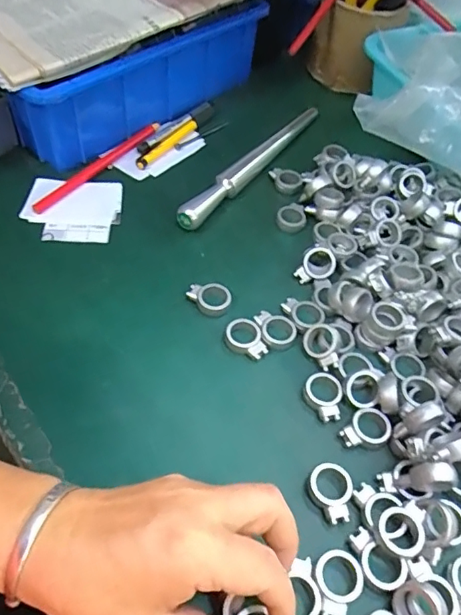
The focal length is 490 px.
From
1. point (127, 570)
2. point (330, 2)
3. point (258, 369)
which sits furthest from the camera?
point (330, 2)

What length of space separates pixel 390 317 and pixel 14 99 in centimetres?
35.2

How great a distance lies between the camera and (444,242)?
0.41 metres

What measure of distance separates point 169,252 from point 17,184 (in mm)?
156

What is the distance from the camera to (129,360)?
0.35 meters

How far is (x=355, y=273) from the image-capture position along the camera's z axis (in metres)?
0.39

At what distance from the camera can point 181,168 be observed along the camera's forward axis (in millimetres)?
490

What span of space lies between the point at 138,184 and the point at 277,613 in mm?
365

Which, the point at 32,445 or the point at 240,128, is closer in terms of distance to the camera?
the point at 32,445

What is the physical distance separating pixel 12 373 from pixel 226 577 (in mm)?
207

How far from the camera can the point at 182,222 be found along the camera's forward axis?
42.2 centimetres

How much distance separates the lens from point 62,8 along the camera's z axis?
44.4 centimetres

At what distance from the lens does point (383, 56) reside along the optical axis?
513 mm

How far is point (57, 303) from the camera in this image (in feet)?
1.24

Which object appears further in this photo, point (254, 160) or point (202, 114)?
point (202, 114)

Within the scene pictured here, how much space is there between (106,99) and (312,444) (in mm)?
340

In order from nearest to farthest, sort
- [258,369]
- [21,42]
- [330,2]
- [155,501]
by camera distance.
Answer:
[155,501] → [258,369] → [21,42] → [330,2]

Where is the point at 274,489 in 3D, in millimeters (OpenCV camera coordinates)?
(22, 91, 246)

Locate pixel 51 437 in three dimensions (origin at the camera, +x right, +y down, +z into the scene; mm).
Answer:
(-113, 82, 312)

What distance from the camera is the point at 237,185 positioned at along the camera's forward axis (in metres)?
0.46

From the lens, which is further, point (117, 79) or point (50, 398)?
point (117, 79)

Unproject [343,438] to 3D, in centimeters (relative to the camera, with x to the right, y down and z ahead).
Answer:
(7.4, 8.6, 32.4)

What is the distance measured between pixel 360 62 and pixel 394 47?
0.175 ft
